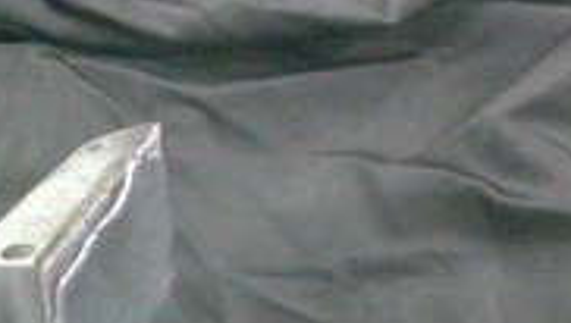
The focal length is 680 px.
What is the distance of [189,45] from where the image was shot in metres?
0.16

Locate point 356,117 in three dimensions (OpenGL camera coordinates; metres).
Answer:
(0.017, 0.010, -0.158)

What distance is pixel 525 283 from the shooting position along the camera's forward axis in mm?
142

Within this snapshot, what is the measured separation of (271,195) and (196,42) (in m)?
0.04

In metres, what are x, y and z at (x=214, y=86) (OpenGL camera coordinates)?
(-0.016, 0.018, -0.159)

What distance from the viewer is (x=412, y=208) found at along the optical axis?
5.82 inches

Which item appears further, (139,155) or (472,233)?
(472,233)

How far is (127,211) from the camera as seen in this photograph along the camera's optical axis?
8.1 centimetres

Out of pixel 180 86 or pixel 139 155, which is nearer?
pixel 139 155

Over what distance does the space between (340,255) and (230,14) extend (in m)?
0.06

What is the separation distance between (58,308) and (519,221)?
0.348ft

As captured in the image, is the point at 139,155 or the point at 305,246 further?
the point at 305,246

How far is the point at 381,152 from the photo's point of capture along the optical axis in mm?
154

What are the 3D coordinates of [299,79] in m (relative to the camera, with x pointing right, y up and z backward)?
(0.004, 0.019, -0.161)

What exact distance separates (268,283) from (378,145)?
4.1cm

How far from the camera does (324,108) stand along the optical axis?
0.16m

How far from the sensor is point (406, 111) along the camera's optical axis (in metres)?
0.16

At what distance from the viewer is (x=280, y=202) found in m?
0.14

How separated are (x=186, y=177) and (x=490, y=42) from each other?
0.07m

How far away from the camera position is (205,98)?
15.7 centimetres

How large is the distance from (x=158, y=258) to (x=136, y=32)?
0.08 m
